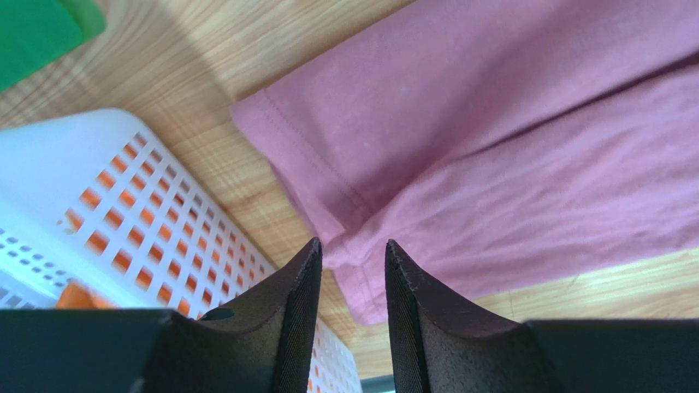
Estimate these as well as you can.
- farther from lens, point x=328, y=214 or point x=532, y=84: point x=328, y=214
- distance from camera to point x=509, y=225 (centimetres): 23.1
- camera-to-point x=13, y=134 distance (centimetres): 12.3
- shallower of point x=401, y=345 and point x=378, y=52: point x=401, y=345
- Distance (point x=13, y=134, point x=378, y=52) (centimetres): 14.4
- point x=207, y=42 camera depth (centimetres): 16.4
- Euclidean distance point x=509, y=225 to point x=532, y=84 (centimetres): 10.0
